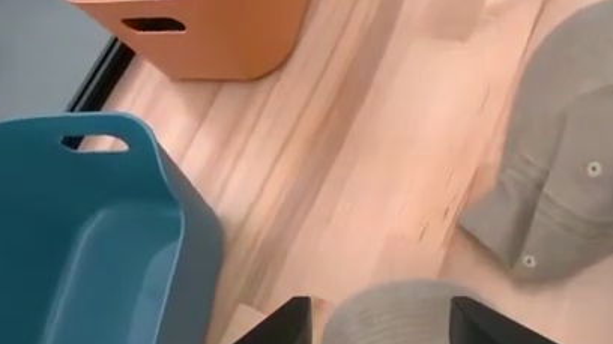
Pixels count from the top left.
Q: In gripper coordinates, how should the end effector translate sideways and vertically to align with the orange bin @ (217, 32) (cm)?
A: left 10.7 centimeters; up 7.8 centimeters
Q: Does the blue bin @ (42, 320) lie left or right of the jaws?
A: left
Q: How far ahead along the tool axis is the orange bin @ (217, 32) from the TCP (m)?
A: approx. 0.317 meters
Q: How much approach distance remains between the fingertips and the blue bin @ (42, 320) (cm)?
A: approx. 26.5 centimeters
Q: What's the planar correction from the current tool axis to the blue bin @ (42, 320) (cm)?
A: left 26.4 centimeters; down 15.1 centimeters
